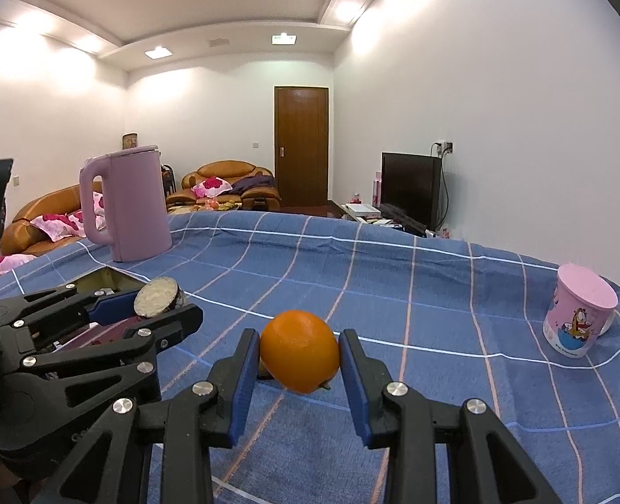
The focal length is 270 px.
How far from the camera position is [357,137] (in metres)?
3.122

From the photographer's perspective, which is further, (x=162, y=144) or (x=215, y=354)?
(x=162, y=144)

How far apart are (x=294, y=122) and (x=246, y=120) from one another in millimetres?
779

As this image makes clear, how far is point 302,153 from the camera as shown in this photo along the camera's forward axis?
427.6cm

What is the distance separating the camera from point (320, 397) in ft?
0.632

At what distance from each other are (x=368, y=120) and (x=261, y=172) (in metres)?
1.856

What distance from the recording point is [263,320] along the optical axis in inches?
11.46

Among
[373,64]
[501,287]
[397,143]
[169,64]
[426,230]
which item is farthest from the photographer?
[169,64]

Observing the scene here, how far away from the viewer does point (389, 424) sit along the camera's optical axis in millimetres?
62

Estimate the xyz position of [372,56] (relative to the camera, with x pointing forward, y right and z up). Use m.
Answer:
(2.316, 0.692, 2.103)

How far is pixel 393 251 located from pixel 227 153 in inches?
166.77

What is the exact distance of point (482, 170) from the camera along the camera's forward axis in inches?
46.68

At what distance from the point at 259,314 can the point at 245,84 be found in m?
4.522

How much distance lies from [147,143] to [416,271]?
4.767m

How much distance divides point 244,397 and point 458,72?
71.80 inches

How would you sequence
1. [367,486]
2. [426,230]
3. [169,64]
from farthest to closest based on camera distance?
1. [169,64]
2. [426,230]
3. [367,486]

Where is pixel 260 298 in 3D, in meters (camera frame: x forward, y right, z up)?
(0.334, -0.062, -0.059)

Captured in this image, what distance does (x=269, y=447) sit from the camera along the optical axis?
0.147m

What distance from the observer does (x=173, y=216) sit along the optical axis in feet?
1.888

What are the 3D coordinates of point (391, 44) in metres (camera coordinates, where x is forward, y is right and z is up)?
(1.871, 0.769, 1.897)

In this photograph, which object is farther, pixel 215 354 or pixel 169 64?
pixel 169 64

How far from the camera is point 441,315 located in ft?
0.978
